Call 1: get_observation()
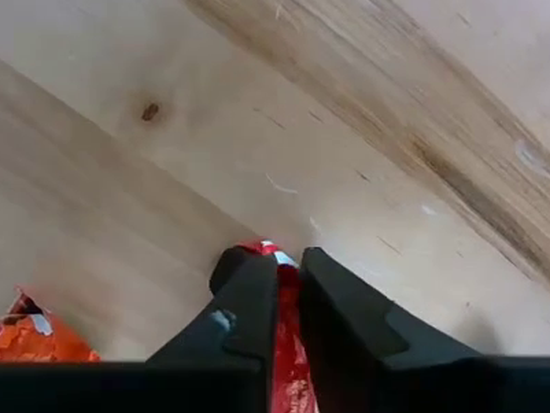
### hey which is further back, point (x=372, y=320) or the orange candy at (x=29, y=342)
The orange candy at (x=29, y=342).

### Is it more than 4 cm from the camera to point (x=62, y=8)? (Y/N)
Y

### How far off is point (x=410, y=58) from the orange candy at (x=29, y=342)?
It comes to 10.5 cm.

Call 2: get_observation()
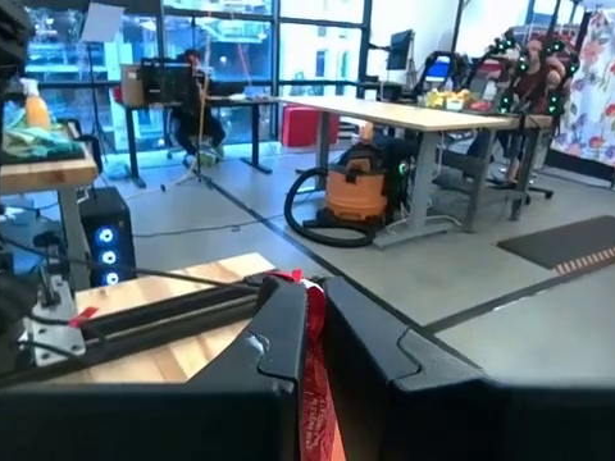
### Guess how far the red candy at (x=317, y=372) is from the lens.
About 9.8 cm from the camera.

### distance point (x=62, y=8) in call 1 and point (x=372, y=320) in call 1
Estimated: 8.1 cm.

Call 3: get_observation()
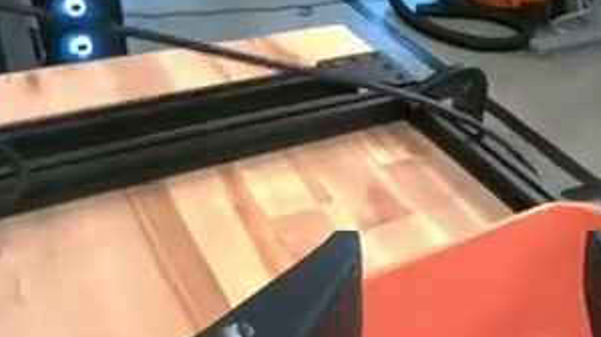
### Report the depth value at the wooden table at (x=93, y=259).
It's roughly 37.6 cm from the lens.

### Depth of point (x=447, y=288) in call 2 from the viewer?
The depth is 232.0 cm.

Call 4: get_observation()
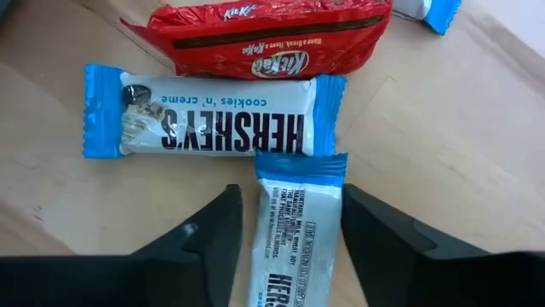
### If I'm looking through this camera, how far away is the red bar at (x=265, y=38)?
Roughly 8.2 cm.

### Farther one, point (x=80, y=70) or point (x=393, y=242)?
It's point (x=80, y=70).

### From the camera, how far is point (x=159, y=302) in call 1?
I'd say 11.2 cm.

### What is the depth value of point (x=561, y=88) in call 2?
The camera is 346.0 cm from point (x=561, y=88) in call 2.

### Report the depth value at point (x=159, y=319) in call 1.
Looks like 11.4 cm.

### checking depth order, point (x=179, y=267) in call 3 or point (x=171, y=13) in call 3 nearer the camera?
Point (x=179, y=267) in call 3 sits closer.

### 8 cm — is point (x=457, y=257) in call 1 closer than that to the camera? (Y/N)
N

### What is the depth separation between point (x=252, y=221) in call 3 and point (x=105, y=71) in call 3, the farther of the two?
About 15.9 cm further away.

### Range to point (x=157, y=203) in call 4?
The camera is 10.6 cm from point (x=157, y=203) in call 4.

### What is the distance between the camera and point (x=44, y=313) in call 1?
The camera is 10.4 cm from point (x=44, y=313) in call 1.

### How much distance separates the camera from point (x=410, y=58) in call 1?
It's roughly 9.6 cm from the lens.

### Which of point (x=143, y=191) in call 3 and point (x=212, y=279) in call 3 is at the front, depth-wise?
Point (x=212, y=279) in call 3 is closer.

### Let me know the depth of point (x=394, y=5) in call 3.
Its depth is about 280.9 cm.

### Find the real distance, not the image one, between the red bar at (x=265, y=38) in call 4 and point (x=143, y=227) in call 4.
8.3 cm

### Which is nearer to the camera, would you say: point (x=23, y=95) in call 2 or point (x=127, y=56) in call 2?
That would be point (x=23, y=95) in call 2.

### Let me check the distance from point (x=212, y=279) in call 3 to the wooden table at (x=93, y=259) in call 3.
About 6.5 cm apart.

